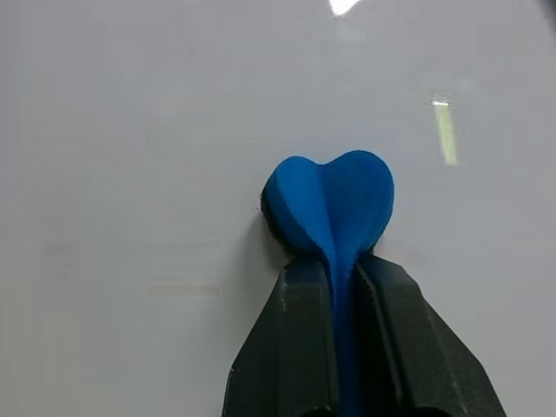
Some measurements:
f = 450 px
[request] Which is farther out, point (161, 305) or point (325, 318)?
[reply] I'd go with point (161, 305).
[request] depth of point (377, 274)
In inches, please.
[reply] 3.2 in, roughly.
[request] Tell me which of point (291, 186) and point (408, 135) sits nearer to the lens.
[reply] Point (291, 186) is in front.
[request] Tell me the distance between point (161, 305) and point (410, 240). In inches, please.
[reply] I'd say 2.8 in.
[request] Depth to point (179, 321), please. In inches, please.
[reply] Close to 4.6 in.
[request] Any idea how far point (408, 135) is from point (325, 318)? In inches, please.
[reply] I get 3.0 in.
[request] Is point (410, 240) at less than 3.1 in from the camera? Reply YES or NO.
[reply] NO
